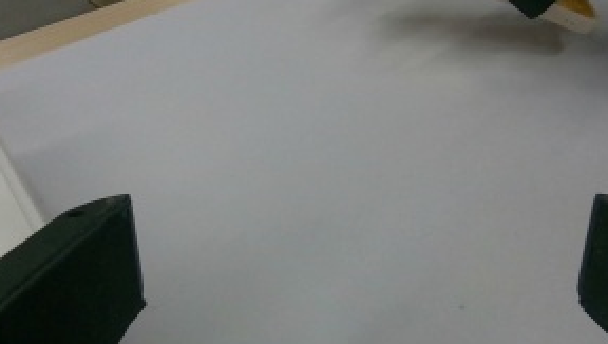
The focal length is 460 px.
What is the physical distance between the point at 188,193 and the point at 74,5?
2.145 meters

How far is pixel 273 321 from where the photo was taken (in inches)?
7.81

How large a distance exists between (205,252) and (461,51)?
25.9 cm

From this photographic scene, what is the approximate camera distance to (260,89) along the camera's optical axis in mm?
330

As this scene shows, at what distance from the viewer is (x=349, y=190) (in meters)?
0.255

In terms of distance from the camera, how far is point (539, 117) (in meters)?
0.300

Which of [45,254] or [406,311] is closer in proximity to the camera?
[45,254]

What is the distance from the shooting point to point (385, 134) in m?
0.290

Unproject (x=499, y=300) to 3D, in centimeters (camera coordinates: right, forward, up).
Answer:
(8.8, 20.2, -5.8)

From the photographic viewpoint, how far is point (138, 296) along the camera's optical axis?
90 mm

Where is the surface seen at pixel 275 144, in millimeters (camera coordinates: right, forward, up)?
(-17, 285, 17)

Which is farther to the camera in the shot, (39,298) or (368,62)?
(368,62)

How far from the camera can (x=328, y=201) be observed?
0.817ft

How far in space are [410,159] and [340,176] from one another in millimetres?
44

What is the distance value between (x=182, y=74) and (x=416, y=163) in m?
0.187

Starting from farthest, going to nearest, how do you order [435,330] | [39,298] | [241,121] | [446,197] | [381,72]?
[381,72]
[241,121]
[446,197]
[435,330]
[39,298]

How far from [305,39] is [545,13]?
0.598ft

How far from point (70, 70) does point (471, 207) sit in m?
0.304

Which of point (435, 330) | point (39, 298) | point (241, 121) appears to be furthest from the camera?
point (241, 121)

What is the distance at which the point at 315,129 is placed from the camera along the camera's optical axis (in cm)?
29.5

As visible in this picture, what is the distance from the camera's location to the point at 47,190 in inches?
10.21

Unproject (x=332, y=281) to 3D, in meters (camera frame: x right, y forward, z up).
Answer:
(0.013, 0.212, -0.051)

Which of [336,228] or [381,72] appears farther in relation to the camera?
[381,72]
